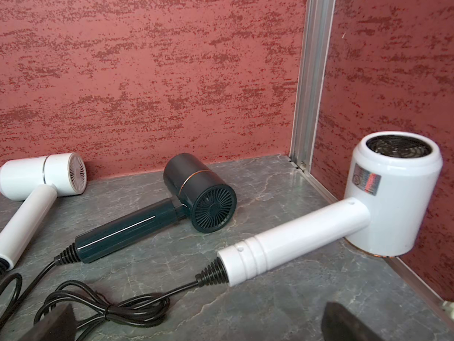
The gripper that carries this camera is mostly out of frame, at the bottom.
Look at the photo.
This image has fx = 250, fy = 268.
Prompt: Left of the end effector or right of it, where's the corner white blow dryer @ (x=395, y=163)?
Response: Right.

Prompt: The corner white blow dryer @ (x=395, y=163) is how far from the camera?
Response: About 22.8 centimeters from the camera.

